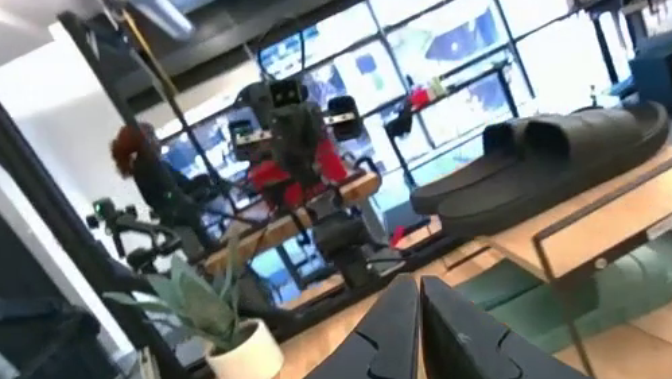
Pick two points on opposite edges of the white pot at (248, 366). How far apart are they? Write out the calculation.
True size ≈ 9.8 cm
Opposite edges: (217, 377), (274, 340)
Size in the image = √((274 − 217)² + (377 − 340)²) = 68 px
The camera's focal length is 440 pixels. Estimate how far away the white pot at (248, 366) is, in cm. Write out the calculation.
Distance from the camera = focal length × true size ÷ size in the image = 440 × 9.8 ÷ 68 = 63.4 cm
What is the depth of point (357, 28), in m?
4.560
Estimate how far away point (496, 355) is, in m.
0.067
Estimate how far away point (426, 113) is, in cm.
451.0
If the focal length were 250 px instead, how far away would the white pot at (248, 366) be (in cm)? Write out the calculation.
Distance from the camera = focal length × true size ÷ size in the image = 250 × 9.8 ÷ 68 = 36.0 cm
